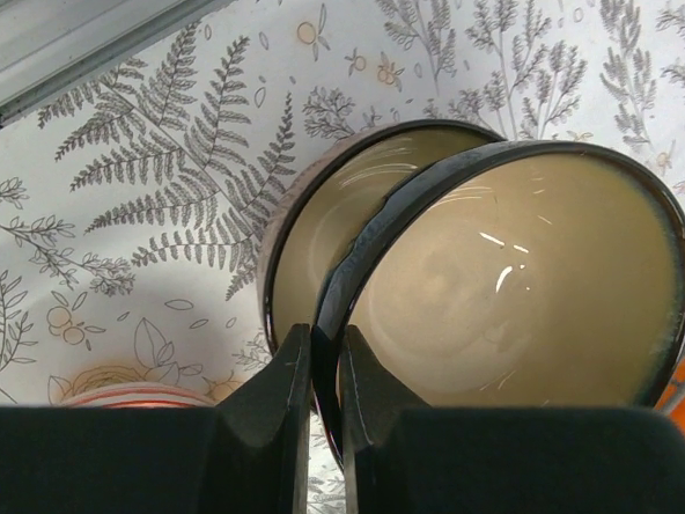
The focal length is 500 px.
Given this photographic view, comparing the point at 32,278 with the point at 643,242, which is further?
the point at 32,278

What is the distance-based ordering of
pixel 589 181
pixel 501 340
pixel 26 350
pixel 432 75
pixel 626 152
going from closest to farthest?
pixel 589 181
pixel 501 340
pixel 26 350
pixel 432 75
pixel 626 152

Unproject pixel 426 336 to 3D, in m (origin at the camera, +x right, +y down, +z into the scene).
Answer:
(0.030, 0.029, 0.179)

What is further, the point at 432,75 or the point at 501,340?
the point at 432,75

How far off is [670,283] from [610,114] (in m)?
0.165

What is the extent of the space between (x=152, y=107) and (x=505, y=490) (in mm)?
203

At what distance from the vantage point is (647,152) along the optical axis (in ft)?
1.018

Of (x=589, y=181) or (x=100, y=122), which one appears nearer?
(x=589, y=181)

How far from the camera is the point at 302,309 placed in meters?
0.186

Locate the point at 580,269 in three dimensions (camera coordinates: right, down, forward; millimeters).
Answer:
(83, 4, 173)

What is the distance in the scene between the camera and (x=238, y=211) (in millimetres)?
224

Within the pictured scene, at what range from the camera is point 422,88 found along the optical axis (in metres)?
0.240

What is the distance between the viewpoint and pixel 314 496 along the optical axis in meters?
0.291

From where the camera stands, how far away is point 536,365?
0.184 m

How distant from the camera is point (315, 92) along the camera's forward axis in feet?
0.726

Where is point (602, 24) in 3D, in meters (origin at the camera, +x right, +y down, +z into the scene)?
(0.140, -0.125, 0.269)

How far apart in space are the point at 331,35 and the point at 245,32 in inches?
1.47

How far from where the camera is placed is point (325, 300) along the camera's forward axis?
136 mm

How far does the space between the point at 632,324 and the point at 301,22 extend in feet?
0.569

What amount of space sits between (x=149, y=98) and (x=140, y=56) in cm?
1.6

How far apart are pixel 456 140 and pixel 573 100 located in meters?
0.117

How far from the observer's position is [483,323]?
18.3 cm

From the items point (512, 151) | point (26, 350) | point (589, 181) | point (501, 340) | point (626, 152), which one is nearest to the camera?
point (512, 151)
